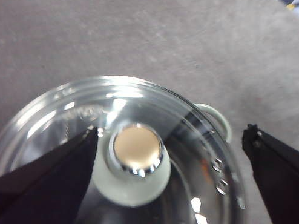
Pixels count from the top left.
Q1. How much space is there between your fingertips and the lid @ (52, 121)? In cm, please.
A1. Approx. 20.5 centimeters.

